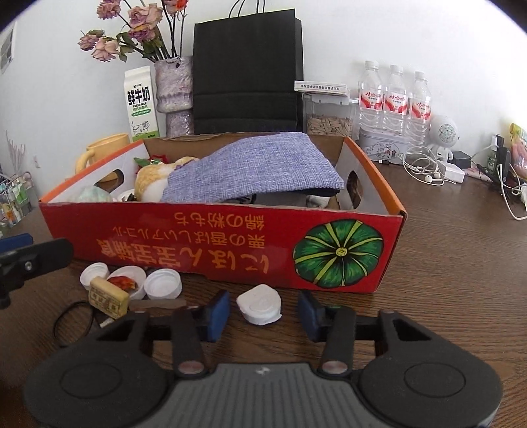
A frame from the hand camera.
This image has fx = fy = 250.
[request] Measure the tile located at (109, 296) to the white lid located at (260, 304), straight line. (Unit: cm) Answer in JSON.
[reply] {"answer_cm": 10.7}
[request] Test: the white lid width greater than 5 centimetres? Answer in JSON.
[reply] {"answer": false}
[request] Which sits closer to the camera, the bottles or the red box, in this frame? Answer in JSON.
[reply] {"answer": "red box"}
